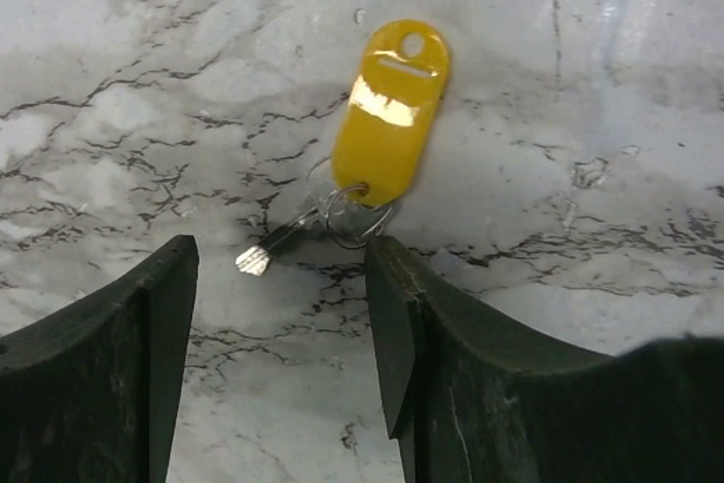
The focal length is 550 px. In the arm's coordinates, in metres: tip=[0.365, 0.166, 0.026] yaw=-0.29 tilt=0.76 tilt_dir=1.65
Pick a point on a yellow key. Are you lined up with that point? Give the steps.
Yellow key: pixel (400, 82)
Where the gripper would land, going straight down: (294, 233)
Gap right in the picture ≈ 0.031 m
Gap up in the picture ≈ 0.044 m
Picture right, in the arm's axes = (cos(yaw), sin(yaw)) = (cos(-0.29), sin(-0.29)) = (0.958, -0.286)
Picture up, in the arm's axes = (-sin(yaw), cos(yaw)) = (0.286, 0.958)
Move = gap right × picture right + gap up × picture up = 0.031 × (0.958, -0.286) + 0.044 × (0.286, 0.958) = (0.042, 0.033) m
New position = tip + move = (0.365, 0.166) + (0.042, 0.033) = (0.407, 0.199) m
Distance to move = √(0.042² + 0.033²) = 0.053 m
Lined up (within 0.02 m)? 0.053 ≥ 0.02, so no
